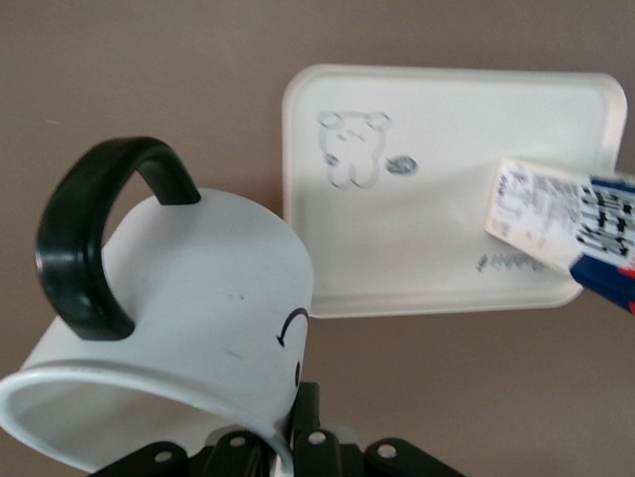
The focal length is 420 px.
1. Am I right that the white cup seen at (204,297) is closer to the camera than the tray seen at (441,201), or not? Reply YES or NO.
YES
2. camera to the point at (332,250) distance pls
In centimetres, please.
approximately 39 cm
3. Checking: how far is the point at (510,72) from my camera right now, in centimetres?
approximately 36 cm
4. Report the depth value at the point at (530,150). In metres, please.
approximately 0.38 m
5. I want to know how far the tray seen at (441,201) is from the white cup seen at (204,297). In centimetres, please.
approximately 31 cm
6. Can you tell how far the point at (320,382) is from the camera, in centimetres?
approximately 43 cm
